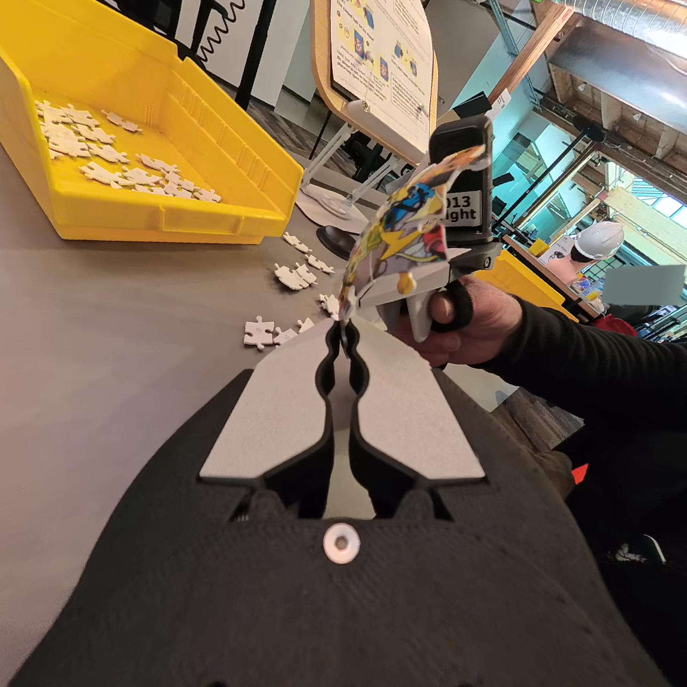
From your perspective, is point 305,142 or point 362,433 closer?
point 362,433

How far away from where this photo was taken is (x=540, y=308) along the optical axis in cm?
29.3

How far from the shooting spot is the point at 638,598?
0.226m

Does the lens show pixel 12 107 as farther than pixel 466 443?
Yes

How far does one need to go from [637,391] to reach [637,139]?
742.6 centimetres

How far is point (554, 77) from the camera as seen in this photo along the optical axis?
16.207 ft

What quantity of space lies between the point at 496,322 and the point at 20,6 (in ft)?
1.800

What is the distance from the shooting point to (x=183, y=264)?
0.891 feet

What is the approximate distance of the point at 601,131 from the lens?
3.281 m

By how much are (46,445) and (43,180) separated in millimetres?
169

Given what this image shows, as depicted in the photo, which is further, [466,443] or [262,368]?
[262,368]

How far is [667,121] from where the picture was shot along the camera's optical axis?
3.123 meters

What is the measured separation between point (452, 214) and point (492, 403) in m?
0.281

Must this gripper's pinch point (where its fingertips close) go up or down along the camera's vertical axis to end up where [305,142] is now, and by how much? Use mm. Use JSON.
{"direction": "up", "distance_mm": 2841}

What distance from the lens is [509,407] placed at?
7.027ft

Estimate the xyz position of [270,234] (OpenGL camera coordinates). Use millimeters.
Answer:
(-85, 127, -336)

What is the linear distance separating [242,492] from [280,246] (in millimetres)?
374

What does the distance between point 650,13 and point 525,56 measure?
128.3cm

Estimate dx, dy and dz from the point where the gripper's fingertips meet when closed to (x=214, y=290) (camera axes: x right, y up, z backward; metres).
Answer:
(-0.121, 0.040, -0.129)

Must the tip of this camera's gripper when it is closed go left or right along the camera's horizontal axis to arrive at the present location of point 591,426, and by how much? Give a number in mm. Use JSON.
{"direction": "right", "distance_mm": 302}

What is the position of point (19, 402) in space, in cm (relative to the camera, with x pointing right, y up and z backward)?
(-16.6, -3.0, -14.8)

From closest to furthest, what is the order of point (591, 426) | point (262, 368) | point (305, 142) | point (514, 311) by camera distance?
1. point (262, 368)
2. point (514, 311)
3. point (591, 426)
4. point (305, 142)

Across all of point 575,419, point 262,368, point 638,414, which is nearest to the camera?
point 262,368

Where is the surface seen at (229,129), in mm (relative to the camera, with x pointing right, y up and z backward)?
(-140, 261, -352)

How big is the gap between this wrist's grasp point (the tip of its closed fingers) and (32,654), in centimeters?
12.4

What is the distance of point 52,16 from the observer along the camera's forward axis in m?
0.298

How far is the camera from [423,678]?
0.036m
